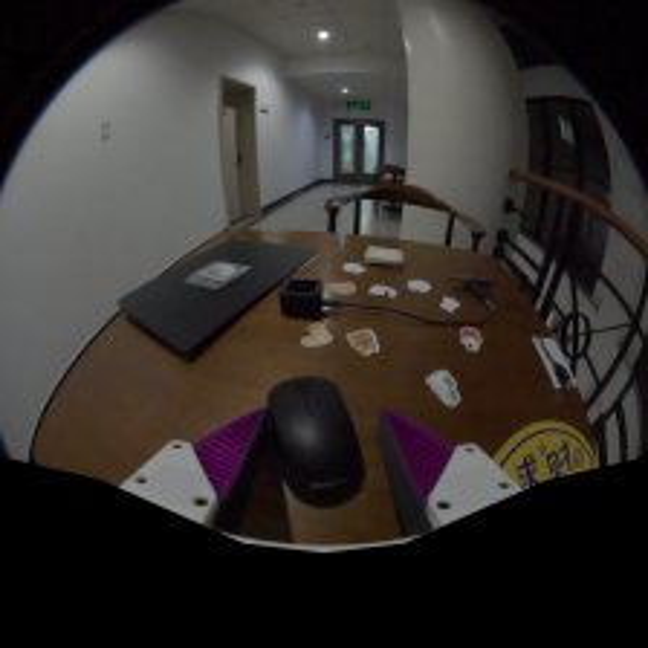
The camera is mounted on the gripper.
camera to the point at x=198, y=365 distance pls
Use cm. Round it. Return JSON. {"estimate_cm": 25}
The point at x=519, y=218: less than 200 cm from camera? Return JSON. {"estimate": true}
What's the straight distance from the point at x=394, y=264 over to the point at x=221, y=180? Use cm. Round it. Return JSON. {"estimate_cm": 281}
